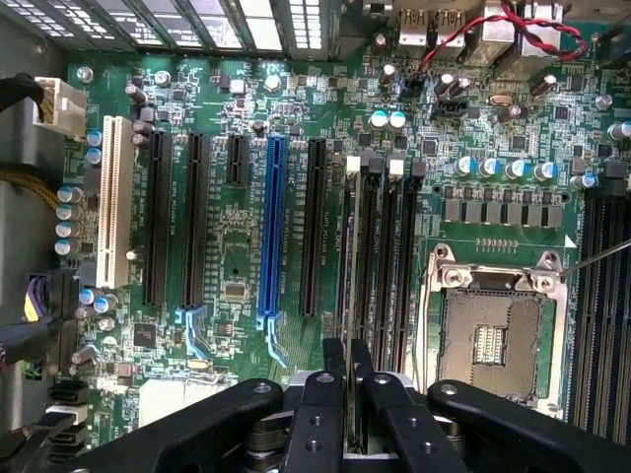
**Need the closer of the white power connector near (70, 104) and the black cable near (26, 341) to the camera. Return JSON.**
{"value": "black cable"}

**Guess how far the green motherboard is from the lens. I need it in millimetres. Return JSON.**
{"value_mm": 200}

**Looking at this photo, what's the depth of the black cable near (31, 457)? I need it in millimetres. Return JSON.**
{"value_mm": 189}

